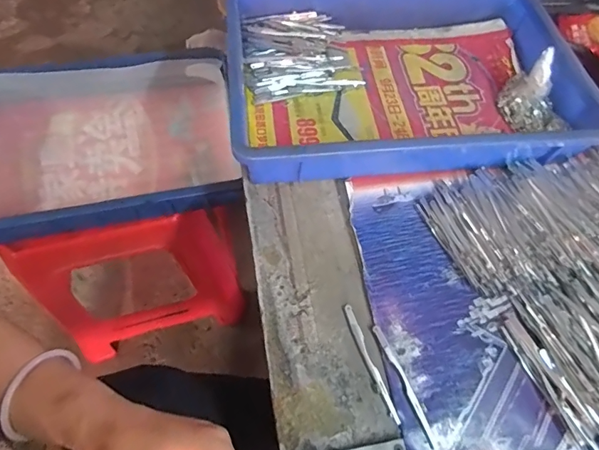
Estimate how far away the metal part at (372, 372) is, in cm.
37.3
